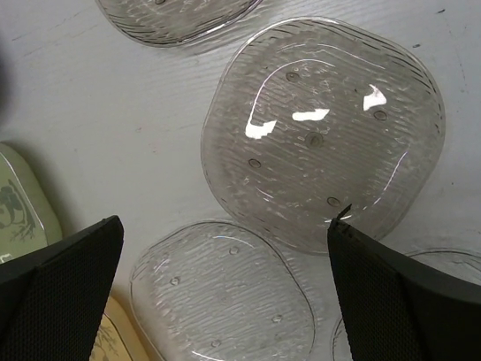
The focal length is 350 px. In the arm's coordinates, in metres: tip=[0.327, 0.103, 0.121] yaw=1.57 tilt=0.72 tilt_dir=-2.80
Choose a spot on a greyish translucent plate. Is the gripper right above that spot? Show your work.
Greyish translucent plate: at (325, 119)
Going straight down, the gripper lands at: (273, 180)
Gap right in the picture ≈ 0.035 m
Gap up in the picture ≈ 0.044 m
Picture right, in the arm's axes = (cos(yaw), sin(yaw)) = (cos(1.57), sin(1.57)) = (0.001, 1.000)
Picture up, in the arm's axes = (-sin(yaw), cos(yaw)) = (-1.000, 0.001)
Move = gap right × picture right + gap up × picture up = 0.035 × (0.001, 1.000) + 0.044 × (-1.000, 0.001) = (-0.044, 0.035) m
New position = tip + move = (0.327, 0.103) + (-0.044, 0.035) = (0.283, 0.138) m
Length of the move = √((-0.044)² + 0.035²) = 0.056 m
Lined up (within 0.02 m)? 0.056 ≥ 0.02, so no
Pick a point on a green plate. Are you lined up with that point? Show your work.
Green plate: at (5, 218)
Going straight down, the gripper lands at: (273, 180)
Gap right in the picture ≈ -0.262 m
Gap up in the picture ≈ -0.053 m
Picture right, in the arm's axes = (cos(yaw), sin(yaw)) = (cos(1.57), sin(1.57)) = (0.001, 1.000)
Picture up, in the arm's axes = (-sin(yaw), cos(yaw)) = (-1.000, 0.001)
Move = gap right × picture right + gap up × picture up = -0.262 × (0.001, 1.000) + (-0.053) × (-1.000, 0.001) = (0.053, -0.262) m
New position = tip + move = (0.327, 0.103) + (0.053, -0.262) = (0.380, -0.159) m
Length of the move = √(0.053² + (-0.262)²) = 0.267 m
Lined up (within 0.02 m)? 0.267 ≥ 0.02, so no
